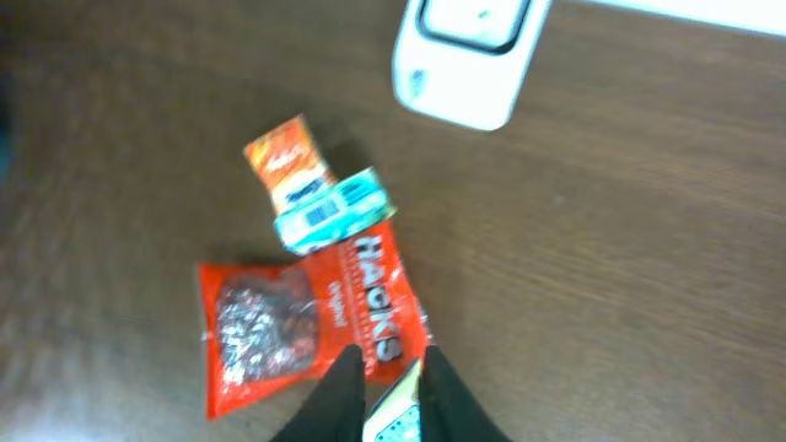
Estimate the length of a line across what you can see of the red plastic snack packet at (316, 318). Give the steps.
Actual size: about 14.9 cm
Edge pixels: (207, 344), (414, 295)
Apparent size = sqrt((414 - 207)^2 + (344 - 295)^2) = 213 px
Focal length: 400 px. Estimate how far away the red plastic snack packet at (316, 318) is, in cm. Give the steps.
Depth = focal length * actual size / apparent size = 400 * 14.9 / 213 = 28.0 cm
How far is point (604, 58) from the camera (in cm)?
32.4
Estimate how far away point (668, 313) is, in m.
0.27
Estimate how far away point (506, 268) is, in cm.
29.5
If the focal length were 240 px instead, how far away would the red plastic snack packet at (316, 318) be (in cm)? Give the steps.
Depth = focal length * actual size / apparent size = 240 * 14.9 / 213 = 16.8 cm
